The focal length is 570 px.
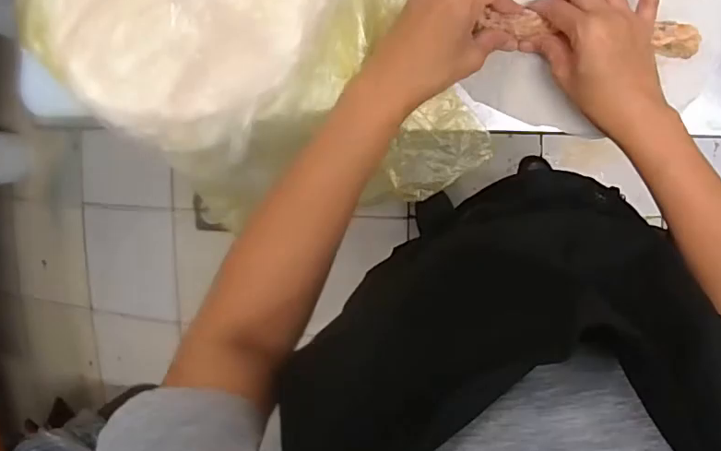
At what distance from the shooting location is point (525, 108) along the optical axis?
0.421 metres

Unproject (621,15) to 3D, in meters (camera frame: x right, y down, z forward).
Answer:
(0.178, -0.142, 0.339)

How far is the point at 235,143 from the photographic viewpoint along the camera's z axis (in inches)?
15.83

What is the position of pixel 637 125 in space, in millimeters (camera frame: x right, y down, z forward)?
(182, -63, 338)

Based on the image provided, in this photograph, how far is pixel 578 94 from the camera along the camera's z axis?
363 mm

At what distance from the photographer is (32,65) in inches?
17.92

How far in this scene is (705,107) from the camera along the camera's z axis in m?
0.397

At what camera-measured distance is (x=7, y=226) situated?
1.469 meters

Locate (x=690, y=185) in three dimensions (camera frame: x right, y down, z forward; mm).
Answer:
(211, -21, 320)

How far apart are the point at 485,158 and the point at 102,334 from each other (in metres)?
1.474

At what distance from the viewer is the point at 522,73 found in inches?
16.40

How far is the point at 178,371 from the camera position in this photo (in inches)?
12.66

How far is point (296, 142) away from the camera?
1.387ft
